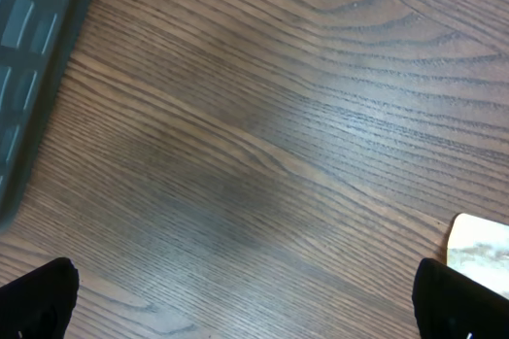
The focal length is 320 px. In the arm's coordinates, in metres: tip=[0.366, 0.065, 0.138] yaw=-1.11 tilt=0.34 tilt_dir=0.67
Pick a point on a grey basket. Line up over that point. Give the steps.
Grey basket: at (3, 31)
Going straight down, the gripper lands at: (253, 184)
Gap right in the picture ≈ -0.122 m
Gap up in the picture ≈ 0.090 m
Picture right, in the arm's axes = (cos(yaw), sin(yaw)) = (cos(-1.11), sin(-1.11)) = (0.445, -0.896)
Picture up, in the arm's axes = (-sin(yaw), cos(yaw)) = (0.896, 0.445)
Move = gap right * picture right + gap up * picture up = -0.122 * (0.445, -0.896) + 0.090 * (0.896, 0.445) = (0.026, 0.149) m
New position = tip + move = (0.366, 0.065) + (0.026, 0.149) = (0.392, 0.214) m
Length of the move = sqrt(0.026^2 + 0.149^2) = 0.151 m
Lined up already (within 0.02 m)? 0.151 >= 0.02, so no
